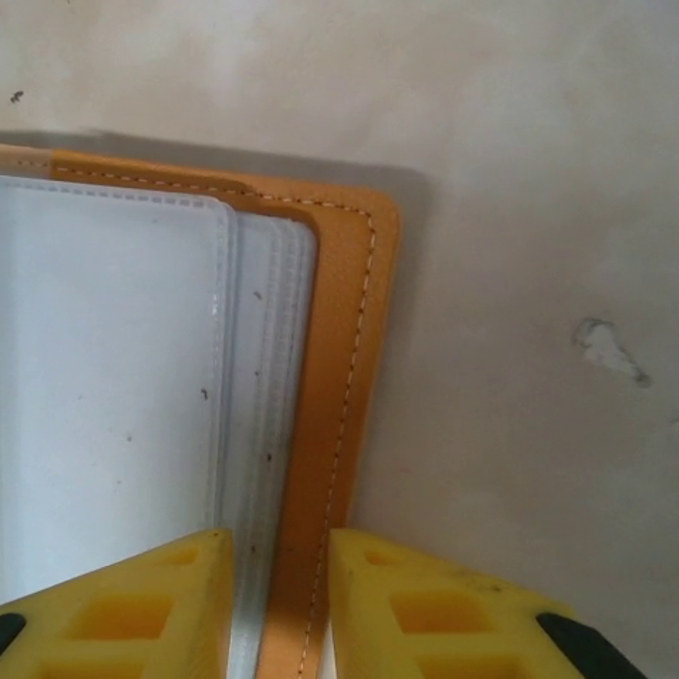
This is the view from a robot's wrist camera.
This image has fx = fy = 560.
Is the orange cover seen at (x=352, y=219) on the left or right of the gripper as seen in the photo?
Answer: Right
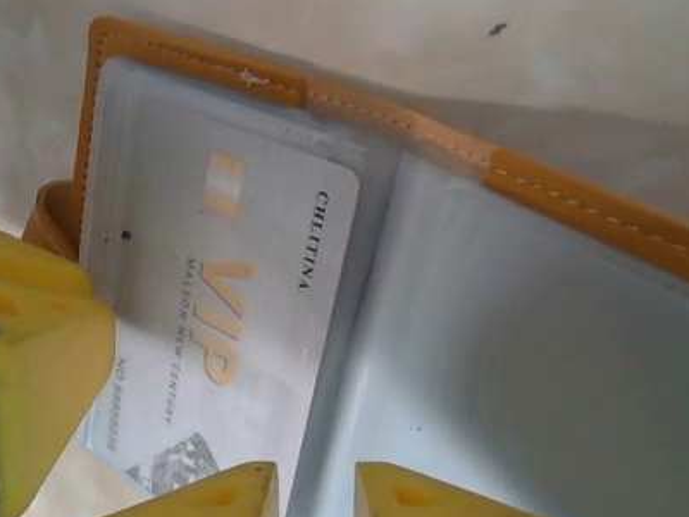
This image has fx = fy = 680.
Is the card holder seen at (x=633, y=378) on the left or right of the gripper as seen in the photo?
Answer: Right
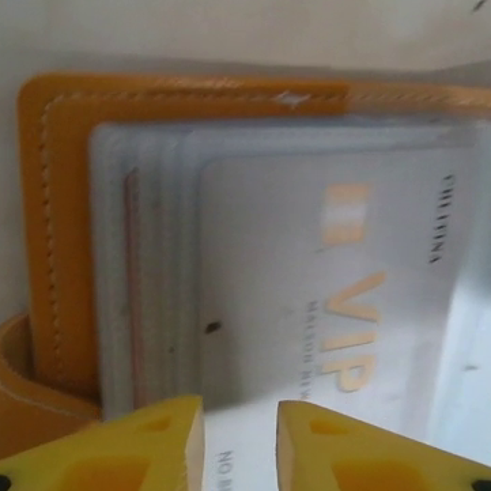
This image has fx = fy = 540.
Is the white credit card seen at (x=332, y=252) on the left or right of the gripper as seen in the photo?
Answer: Right
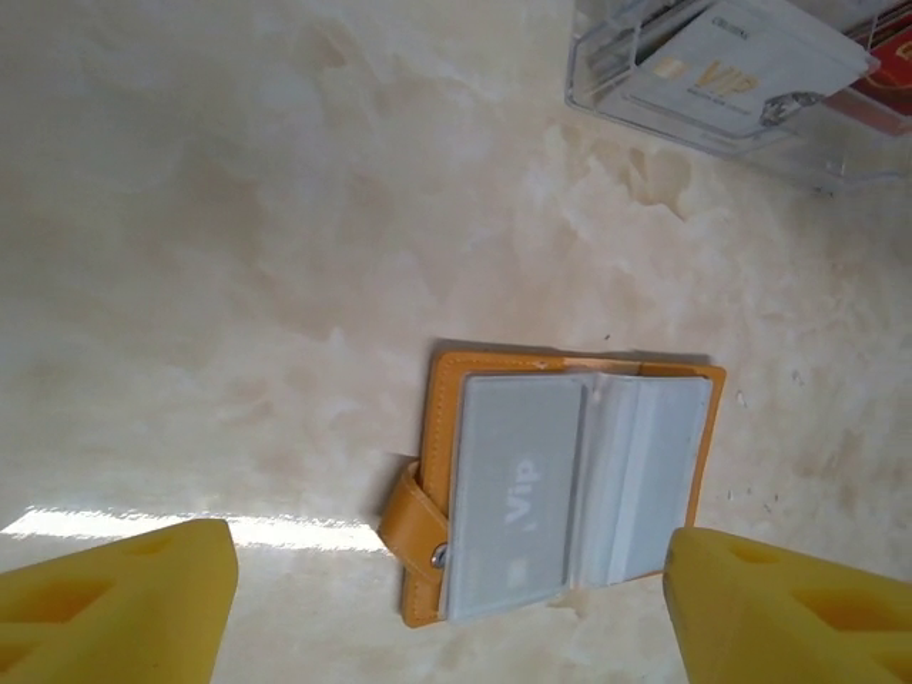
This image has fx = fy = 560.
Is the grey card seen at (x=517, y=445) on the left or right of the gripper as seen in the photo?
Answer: Right
